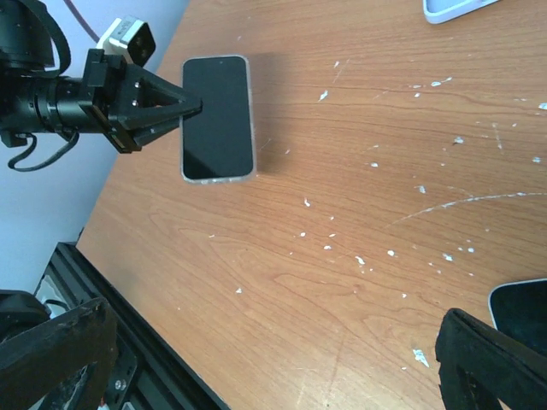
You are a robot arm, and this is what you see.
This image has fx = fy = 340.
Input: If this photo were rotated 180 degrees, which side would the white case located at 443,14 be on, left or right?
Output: left
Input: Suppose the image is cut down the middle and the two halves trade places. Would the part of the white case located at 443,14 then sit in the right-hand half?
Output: no
